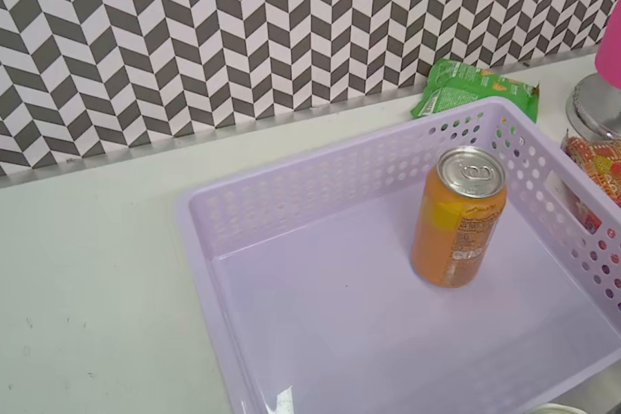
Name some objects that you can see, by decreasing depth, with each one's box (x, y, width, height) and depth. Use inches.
green snack packet: [411, 60, 128, 62]; 22.6 in
orange soda can: [411, 146, 95, 142]; 14.1 in

